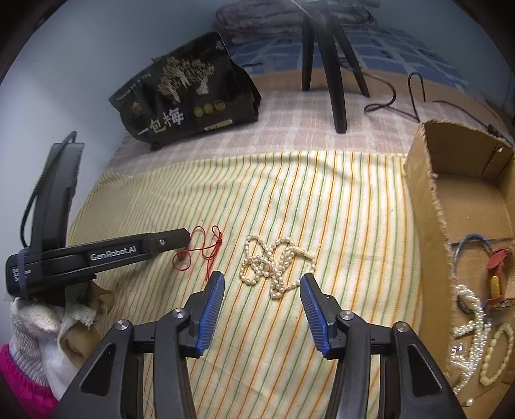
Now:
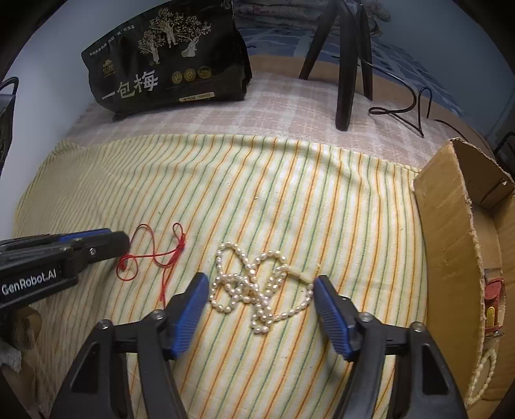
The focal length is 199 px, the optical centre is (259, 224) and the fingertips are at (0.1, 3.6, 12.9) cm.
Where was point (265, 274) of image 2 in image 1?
[279, 254]
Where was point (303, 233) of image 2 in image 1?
[307, 223]
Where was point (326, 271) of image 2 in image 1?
[326, 249]
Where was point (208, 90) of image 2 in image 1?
[226, 118]
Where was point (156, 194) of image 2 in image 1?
[198, 207]
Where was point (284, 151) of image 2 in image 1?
[290, 161]
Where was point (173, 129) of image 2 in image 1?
[204, 155]
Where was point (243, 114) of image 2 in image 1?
[257, 135]
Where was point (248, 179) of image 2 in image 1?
[264, 188]
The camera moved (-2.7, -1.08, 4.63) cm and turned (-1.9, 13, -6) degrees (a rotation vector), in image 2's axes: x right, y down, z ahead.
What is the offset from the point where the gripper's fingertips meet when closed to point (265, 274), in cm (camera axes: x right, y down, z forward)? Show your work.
In image 1: (279, 254)
Lens distortion: small
With the camera's turn undone = (279, 254) rotated by (1.9, -13, 6) degrees = (231, 247)
Shift in x = 231 - 265 = -34 px
Pixels from centre = 231 - 259 = -28 px
Depth = (focal length * move right - pixels from centre * move ahead) / shift = (199 * (-2.7) - (-28) * 4.63) / (-34) = (-537.3 - (-129.64)) / (-34) = -407.66 / (-34) = 12.0 cm
Right of the camera = (x - centre x) * depth / focal length = (265 - 259) * 12.0 / 199 = 0.4 cm
Down from the camera = (y - centre y) * depth / focal length = (274 - 224) * 12.0 / 199 = 3.0 cm
From the fingertips = (right, down, depth) - fingertips = (0.4, 3.0, 12.0) - (0.1, 3.6, 12.9) = (0.3, -0.6, -0.9) cm
Between the fingers? yes
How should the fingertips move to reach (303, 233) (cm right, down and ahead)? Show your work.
In image 1: (307, 223)
Lens distortion: small
With the camera's turn undone = (307, 223) rotated by (1.9, -13, 6) degrees = (261, 219)
Shift in x = 261 - 303 = -42 px
Pixels from centre = 261 - 259 = 2 px
Depth = (focal length * move right - pixels from centre * move ahead) / shift = (199 * (-2.7) - 2 * 4.63) / (-42) = (-537.3 - 9.26) / (-42) = -546.56 / (-42) = 13.0 cm
Right of the camera = (x - centre x) * depth / focal length = (303 - 259) * 13.0 / 199 = 2.9 cm
Down from the camera = (y - centre y) * depth / focal length = (233 - 224) * 13.0 / 199 = 0.6 cm
From the fingertips = (right, down, depth) - fingertips = (2.9, 0.6, 13.0) - (0.1, 3.6, 12.9) = (2.8, -3.0, 0.1) cm
Between the fingers? no
